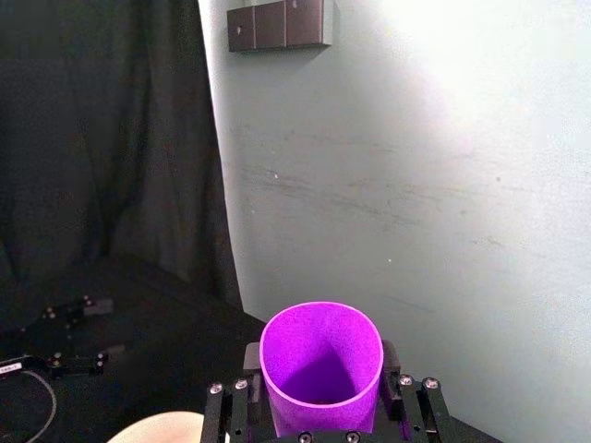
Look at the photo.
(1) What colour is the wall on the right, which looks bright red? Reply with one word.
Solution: Grey
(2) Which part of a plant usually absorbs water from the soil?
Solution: The roots
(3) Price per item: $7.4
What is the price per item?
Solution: $7.4
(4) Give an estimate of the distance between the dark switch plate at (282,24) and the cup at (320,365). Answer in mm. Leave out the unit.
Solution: 751
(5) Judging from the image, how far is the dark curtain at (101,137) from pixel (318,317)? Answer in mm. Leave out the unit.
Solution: 828
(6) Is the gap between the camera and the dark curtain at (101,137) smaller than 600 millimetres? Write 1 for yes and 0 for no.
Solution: 0
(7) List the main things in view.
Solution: cup, gripper, dark cloth, pale wall, dark panels, cable, pale rounded object
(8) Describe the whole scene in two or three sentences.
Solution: A black gripper is at the bottom of the view with a bright purple cup between its fingers. Behind it is a scuffed pale grey wall with a row of dark square panels near the top. Black cloth hangs on the left above a dark surface with some black equipment, a cable and part of a pale rounded object.
